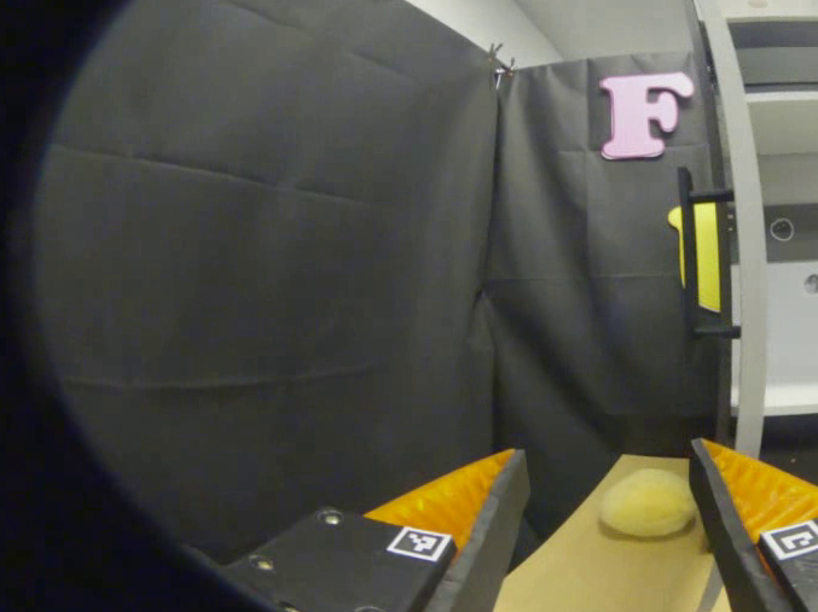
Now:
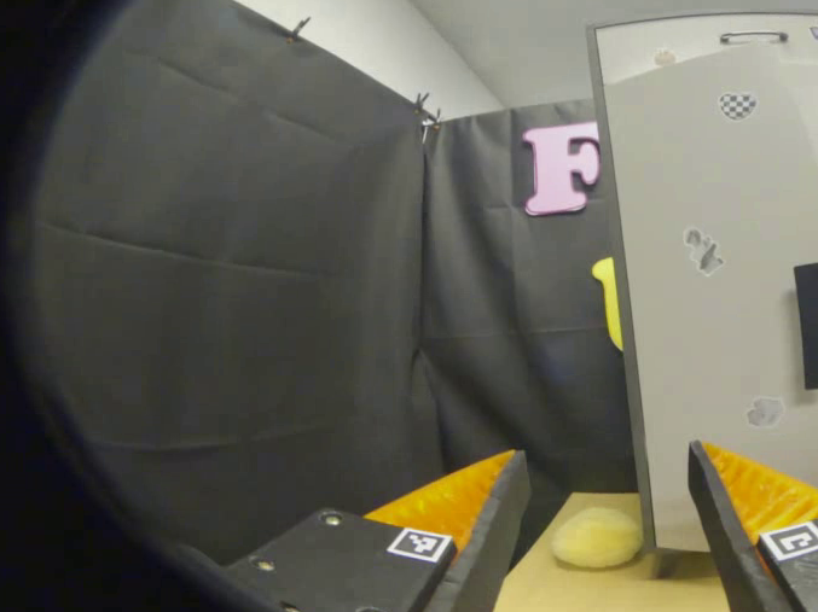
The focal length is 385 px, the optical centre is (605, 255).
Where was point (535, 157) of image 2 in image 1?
[613, 104]
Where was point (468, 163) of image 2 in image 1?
[543, 108]
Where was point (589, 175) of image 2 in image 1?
[667, 123]
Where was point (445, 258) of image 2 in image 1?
[516, 201]
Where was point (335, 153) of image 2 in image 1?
[408, 92]
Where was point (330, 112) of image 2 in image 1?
[403, 54]
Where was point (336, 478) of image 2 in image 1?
[381, 425]
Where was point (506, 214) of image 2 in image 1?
[582, 157]
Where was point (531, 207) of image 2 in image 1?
[607, 151]
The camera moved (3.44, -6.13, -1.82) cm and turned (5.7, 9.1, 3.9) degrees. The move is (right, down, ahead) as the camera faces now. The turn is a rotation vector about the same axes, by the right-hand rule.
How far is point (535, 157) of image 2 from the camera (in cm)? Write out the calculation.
Match in image 1: (613, 104)
Lens distortion: too large to triangulate
Depth by eye ≈ 117.0 cm
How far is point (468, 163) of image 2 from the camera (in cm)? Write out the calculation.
Match in image 1: (543, 108)
Lens distortion: too large to triangulate
Depth by eye ≈ 118.1 cm
